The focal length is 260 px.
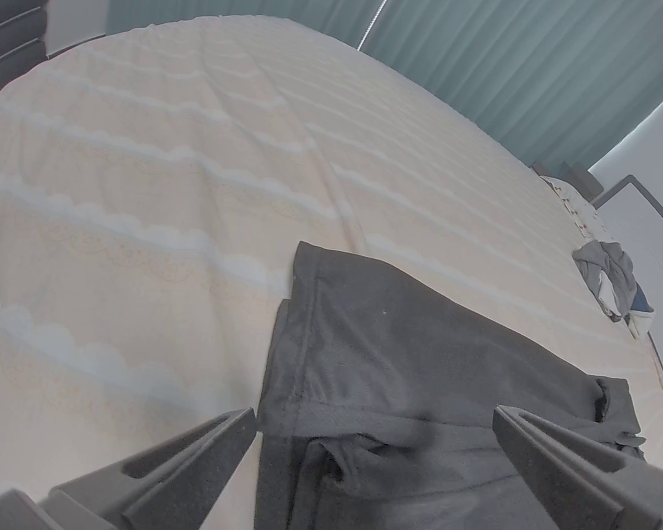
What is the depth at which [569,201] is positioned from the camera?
1.00m

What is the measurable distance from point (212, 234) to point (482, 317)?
0.677 feet

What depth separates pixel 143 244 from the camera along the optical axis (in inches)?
5.20

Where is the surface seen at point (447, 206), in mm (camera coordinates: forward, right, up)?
(315, 149, 79)

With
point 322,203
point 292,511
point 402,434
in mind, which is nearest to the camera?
point 292,511

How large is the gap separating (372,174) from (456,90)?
143.0 cm

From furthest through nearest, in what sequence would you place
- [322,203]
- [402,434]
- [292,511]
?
1. [322,203]
2. [402,434]
3. [292,511]

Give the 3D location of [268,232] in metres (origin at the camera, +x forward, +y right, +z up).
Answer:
(0.174, -0.042, 0.022)

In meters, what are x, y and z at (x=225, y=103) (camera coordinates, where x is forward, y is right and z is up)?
(0.248, -0.116, 0.172)

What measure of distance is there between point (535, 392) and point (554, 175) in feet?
6.88

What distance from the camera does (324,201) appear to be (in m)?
0.21

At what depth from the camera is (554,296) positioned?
322 mm

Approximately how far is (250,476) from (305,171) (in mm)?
220

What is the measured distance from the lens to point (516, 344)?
0.18 metres

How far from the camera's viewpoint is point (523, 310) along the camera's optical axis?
0.830ft

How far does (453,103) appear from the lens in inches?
49.58

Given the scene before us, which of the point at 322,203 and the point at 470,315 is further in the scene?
the point at 322,203

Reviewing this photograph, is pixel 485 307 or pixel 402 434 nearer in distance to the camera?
pixel 402 434

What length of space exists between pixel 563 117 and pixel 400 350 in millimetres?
1964

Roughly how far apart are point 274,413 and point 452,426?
0.10m

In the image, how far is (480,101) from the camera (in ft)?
3.96

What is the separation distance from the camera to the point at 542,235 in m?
0.48

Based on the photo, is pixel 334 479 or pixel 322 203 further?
pixel 322 203
